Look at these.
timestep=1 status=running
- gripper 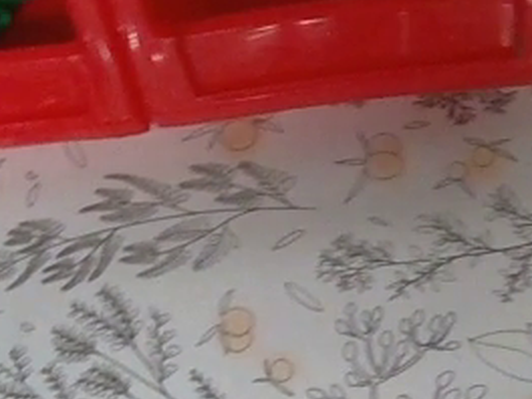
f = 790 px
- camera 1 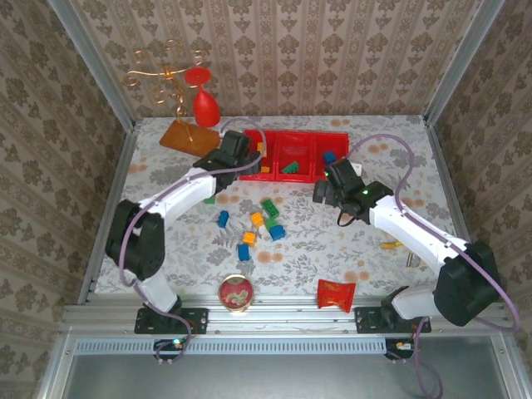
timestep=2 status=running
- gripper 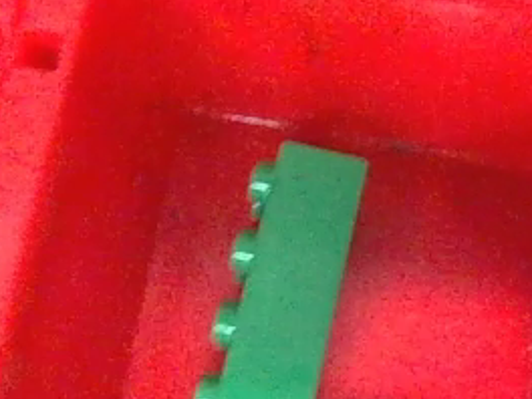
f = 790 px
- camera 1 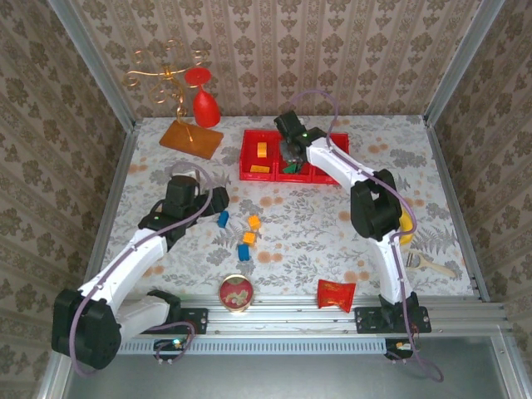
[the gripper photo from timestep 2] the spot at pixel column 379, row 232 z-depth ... 19.5 cm.
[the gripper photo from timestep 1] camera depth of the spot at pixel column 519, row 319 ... 22.1 cm.
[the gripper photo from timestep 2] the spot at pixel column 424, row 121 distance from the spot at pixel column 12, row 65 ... 9.3 cm.
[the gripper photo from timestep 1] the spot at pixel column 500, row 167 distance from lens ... 23.5 cm.
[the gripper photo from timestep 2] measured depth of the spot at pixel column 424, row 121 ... 18.4 cm.
